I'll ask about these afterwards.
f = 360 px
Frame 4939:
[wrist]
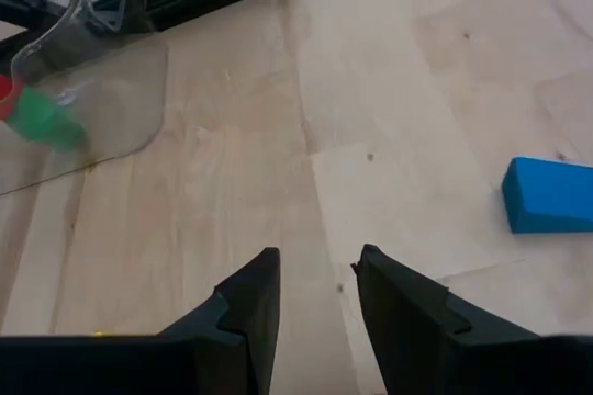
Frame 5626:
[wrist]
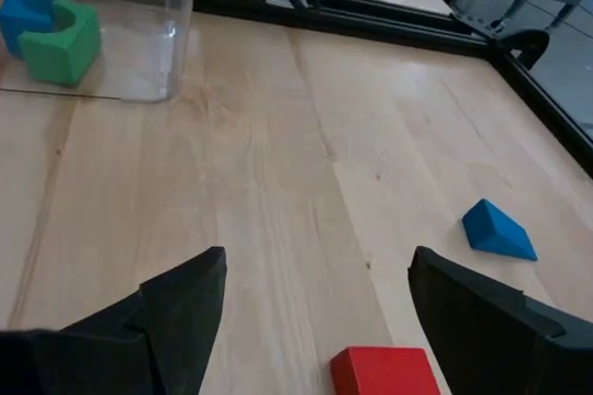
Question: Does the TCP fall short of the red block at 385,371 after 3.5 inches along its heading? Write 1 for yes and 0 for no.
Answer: 0

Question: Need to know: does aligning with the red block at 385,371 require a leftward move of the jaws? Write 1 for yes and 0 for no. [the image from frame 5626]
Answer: 0

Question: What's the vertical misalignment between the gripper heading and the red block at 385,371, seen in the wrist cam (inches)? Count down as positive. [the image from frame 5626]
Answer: 3.4

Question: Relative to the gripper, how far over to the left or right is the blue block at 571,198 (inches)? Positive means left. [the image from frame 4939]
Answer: -4.6

